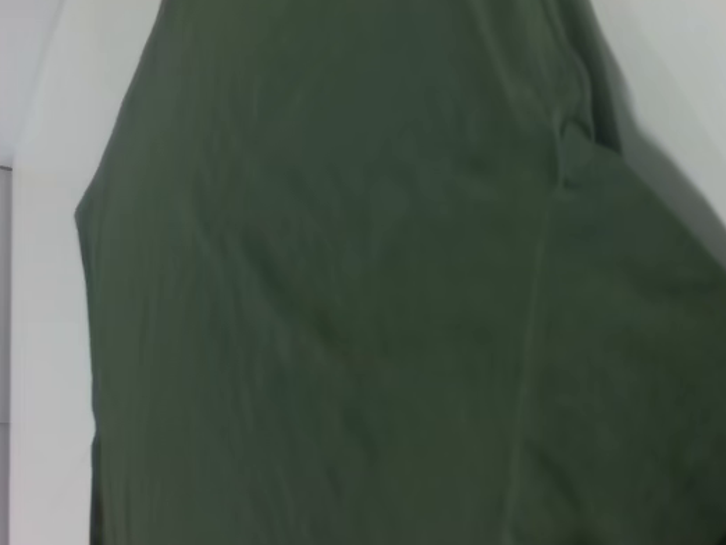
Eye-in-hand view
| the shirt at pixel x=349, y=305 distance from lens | 34.5 cm. |
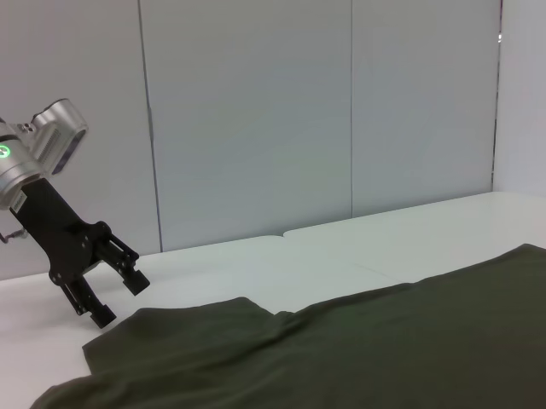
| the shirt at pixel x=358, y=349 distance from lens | 45.4 cm. |
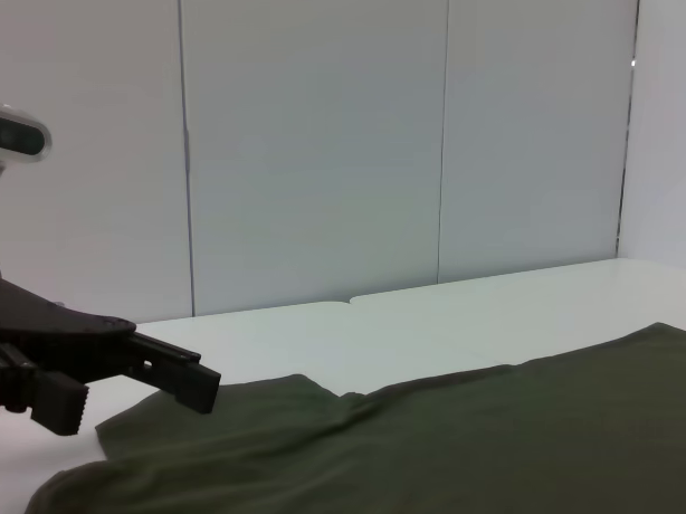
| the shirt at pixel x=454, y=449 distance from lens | 46.1 cm. |
